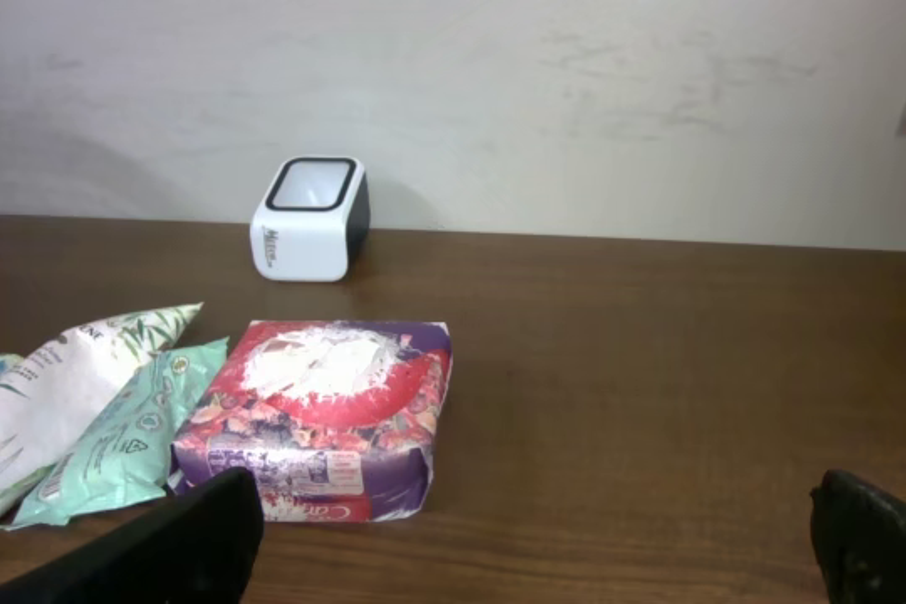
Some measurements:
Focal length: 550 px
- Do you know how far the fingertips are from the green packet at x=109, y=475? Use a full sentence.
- Distance from the claw tips to the green packet at x=109, y=475 is estimated at 0.281 m.
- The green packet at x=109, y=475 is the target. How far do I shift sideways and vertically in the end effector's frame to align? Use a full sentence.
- Aligning the claw with the green packet at x=109, y=475 in the gripper's own frame takes 0.213 m left and 0.123 m down.
